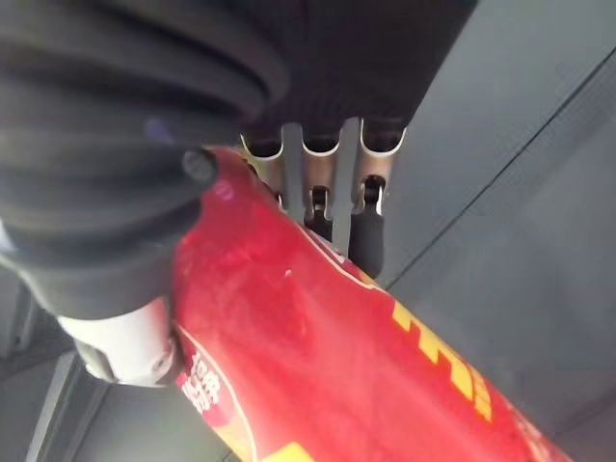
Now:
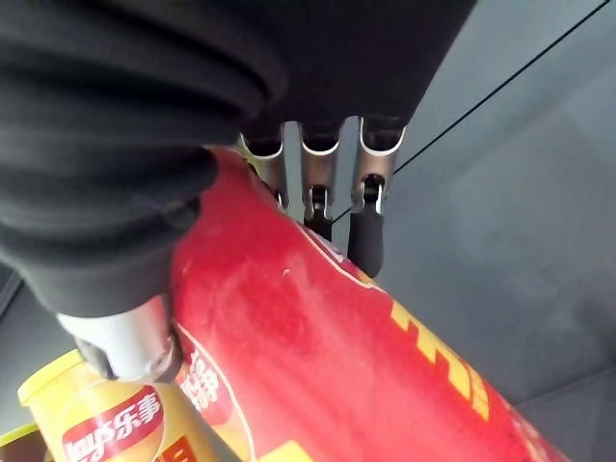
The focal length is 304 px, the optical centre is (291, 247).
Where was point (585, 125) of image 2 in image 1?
out of view
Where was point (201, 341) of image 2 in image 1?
moved
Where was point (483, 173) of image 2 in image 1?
[558, 181]
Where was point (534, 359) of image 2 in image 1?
out of view
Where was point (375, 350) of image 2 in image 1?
moved
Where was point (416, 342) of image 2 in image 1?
on the gripper
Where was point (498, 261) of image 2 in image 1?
[594, 257]
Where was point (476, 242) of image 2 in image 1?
[568, 244]
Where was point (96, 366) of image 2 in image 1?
on the gripper
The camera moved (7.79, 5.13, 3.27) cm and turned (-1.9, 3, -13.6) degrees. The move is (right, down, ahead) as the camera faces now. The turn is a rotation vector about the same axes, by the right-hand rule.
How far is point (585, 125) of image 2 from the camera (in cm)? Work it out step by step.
Same point in image 1: out of view, so can't triangulate
Depth by eye: about 23.5 cm
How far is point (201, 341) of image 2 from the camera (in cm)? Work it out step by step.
Same point in image 1: it moved, so can't triangulate
Depth by eye: about 8.7 cm
